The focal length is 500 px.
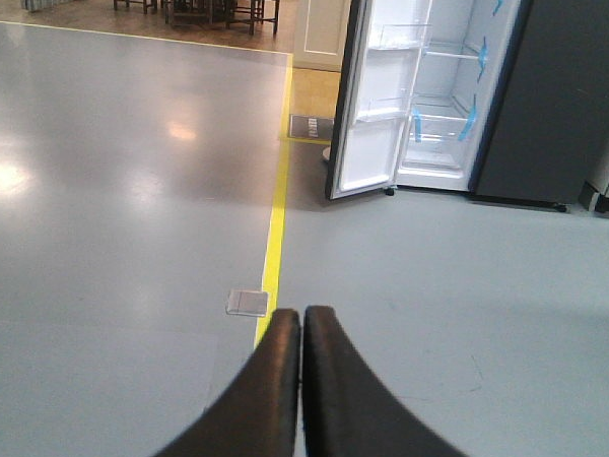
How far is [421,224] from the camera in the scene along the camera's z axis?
6.843ft

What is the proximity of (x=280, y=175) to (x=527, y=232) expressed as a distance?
3.649 feet

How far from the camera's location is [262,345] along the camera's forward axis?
0.095 metres

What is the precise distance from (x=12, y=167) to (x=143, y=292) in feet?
3.716

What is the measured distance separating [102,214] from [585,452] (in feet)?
5.561

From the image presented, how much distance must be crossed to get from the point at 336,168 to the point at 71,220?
3.369 feet

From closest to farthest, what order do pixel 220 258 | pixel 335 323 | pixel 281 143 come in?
1. pixel 335 323
2. pixel 220 258
3. pixel 281 143

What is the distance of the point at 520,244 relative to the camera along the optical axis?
2.032m

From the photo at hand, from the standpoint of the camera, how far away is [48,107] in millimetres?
2894

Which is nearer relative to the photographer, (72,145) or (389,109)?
(389,109)

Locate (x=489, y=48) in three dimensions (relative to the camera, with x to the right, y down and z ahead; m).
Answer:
(0.805, -0.785, 2.171)

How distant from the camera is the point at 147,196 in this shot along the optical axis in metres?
2.076

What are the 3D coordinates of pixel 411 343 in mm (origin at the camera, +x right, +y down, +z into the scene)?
(306, 330, 1462)

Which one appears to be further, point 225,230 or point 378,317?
point 225,230

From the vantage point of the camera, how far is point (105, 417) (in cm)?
115.3

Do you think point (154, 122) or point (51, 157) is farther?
point (154, 122)

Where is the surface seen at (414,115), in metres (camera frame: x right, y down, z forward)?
(0.491, -0.505, 2.224)

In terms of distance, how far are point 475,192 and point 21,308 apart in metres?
1.859

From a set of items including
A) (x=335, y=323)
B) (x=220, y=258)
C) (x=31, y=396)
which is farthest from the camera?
(x=220, y=258)

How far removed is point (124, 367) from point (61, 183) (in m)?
1.134

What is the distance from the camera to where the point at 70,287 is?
5.022 feet

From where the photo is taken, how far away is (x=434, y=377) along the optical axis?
4.455ft

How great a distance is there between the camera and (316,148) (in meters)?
2.732
